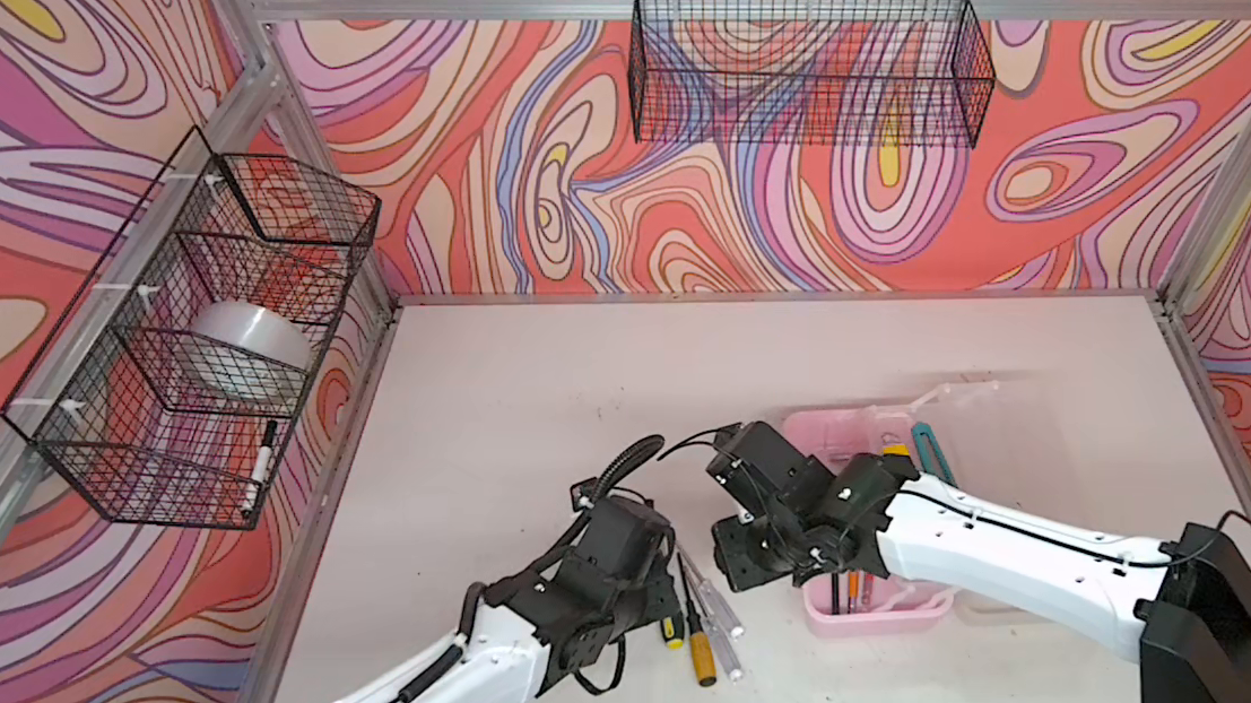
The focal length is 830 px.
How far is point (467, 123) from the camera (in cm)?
106.1
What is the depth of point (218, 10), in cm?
89.8
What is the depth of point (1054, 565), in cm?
51.0
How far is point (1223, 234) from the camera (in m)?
1.17
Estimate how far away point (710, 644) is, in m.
0.89
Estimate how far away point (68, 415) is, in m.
0.64
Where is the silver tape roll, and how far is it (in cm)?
(250, 338), 74.5 cm
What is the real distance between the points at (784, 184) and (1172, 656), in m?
0.83
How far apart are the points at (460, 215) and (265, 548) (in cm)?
50.2
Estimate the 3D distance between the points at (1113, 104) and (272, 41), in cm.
101.4
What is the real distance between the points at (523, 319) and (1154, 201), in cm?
93.9
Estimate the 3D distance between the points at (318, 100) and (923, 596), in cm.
92.4
